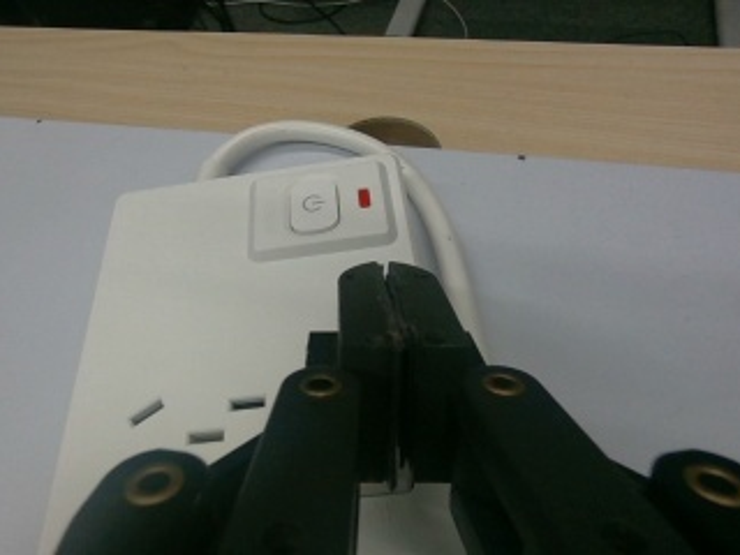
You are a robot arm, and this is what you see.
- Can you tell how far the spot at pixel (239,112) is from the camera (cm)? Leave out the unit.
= 23.3
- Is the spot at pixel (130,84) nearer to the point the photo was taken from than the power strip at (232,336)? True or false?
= False
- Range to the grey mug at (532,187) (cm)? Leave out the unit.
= Not in view
